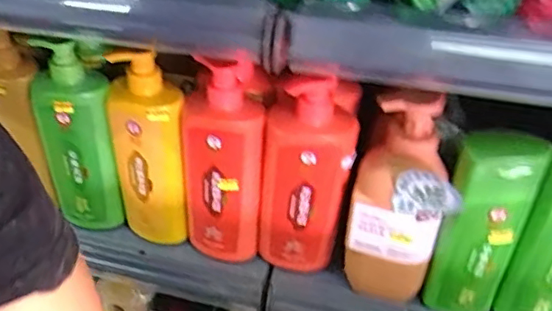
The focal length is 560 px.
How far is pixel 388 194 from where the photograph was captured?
1.816 feet

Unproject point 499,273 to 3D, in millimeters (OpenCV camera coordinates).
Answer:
(221, 117, 587)

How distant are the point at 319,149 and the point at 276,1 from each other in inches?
6.29

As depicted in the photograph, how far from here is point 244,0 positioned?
0.45 m

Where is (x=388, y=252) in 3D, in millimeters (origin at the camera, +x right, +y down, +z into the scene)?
(114, 99, 592)

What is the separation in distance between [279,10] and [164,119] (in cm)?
19.2

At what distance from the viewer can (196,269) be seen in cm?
66.8

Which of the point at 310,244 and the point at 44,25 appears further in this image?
the point at 310,244

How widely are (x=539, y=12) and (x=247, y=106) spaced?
0.894ft

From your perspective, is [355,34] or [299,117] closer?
[355,34]

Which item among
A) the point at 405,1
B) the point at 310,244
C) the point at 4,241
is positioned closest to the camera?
the point at 4,241

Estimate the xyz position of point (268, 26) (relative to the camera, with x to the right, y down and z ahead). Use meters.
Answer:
(-0.007, -0.101, 0.444)

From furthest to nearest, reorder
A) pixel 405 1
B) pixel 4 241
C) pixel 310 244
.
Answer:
pixel 310 244 → pixel 405 1 → pixel 4 241

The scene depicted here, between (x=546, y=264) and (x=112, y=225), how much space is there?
1.554 feet

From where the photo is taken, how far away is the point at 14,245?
11.07 inches

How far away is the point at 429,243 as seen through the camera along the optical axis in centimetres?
57.5

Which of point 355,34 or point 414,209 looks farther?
point 414,209

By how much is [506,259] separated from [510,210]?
64mm

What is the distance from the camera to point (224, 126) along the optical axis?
21.93 inches

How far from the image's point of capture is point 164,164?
0.61 metres

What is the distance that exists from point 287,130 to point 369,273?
0.19m

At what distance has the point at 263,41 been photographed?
0.45m

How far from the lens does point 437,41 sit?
429mm
